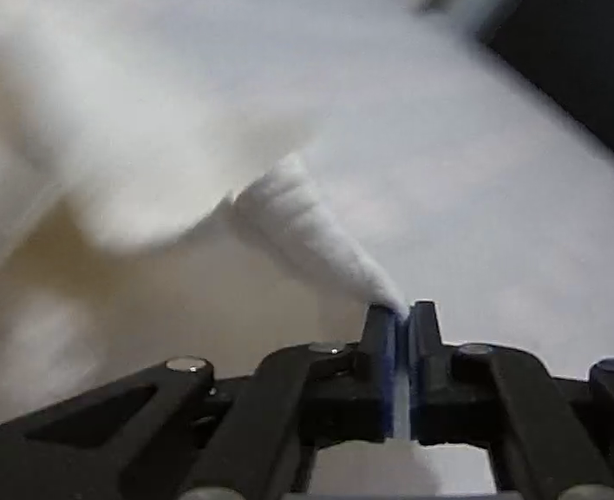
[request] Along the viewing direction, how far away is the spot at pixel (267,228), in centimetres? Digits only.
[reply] 13.9
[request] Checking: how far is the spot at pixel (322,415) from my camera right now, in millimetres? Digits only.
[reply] 92
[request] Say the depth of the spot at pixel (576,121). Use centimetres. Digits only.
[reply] 236.5
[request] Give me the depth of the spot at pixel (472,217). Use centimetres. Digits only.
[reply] 70.1
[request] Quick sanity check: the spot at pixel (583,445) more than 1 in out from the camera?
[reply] Yes
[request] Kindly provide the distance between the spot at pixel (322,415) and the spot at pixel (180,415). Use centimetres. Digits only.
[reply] 2.1
